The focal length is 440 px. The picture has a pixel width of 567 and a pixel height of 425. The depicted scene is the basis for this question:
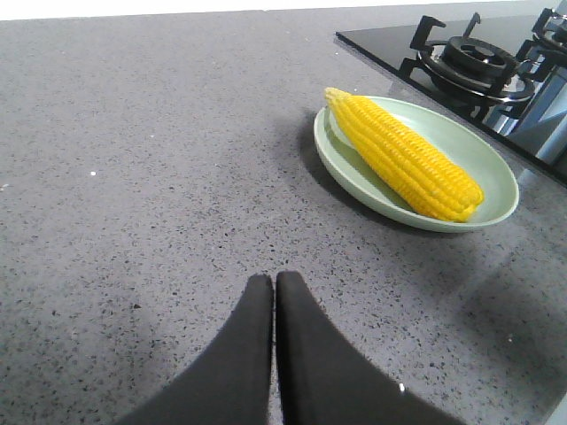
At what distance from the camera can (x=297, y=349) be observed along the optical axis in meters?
0.080

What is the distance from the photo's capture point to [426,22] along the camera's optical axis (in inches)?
26.31

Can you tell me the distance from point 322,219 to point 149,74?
0.860ft

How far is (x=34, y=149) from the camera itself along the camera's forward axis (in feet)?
1.149

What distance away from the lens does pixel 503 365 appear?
282 mm

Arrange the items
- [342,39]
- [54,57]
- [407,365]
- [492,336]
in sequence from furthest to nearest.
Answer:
[342,39] > [54,57] > [492,336] > [407,365]

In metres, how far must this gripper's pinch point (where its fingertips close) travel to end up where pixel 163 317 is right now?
0.161

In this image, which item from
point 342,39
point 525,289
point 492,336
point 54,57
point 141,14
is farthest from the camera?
point 342,39

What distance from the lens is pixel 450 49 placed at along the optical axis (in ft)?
1.984

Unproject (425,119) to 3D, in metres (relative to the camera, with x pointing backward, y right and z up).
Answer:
(-0.490, 0.171, 0.084)

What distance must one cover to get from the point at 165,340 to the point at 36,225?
4.87 inches

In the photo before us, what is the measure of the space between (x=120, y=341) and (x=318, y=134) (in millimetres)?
242

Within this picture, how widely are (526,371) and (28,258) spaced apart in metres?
0.324

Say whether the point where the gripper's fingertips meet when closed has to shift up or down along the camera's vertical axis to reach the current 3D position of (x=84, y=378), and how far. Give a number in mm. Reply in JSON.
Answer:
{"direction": "down", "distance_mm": 65}

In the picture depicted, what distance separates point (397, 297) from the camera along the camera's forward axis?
1.005 ft

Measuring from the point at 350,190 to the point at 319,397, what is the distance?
0.982ft

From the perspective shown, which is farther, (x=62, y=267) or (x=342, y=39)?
(x=342, y=39)

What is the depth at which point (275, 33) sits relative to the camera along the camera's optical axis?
2.090ft

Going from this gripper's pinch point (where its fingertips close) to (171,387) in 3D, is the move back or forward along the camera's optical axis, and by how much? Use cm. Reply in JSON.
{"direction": "back", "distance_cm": 5.2}

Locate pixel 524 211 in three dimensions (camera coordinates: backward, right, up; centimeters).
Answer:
(-41.8, 24.0, -1.6)

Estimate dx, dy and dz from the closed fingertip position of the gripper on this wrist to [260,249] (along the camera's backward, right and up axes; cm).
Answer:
(-19.1, -0.9, -0.9)

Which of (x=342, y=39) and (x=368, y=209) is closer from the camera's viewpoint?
(x=368, y=209)

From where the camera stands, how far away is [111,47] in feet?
1.649

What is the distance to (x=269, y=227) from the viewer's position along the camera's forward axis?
0.330 m

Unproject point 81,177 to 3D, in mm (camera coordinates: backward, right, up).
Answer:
(-337, -147, 13)

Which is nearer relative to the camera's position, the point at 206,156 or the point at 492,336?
the point at 492,336

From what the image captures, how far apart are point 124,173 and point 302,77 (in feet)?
0.913
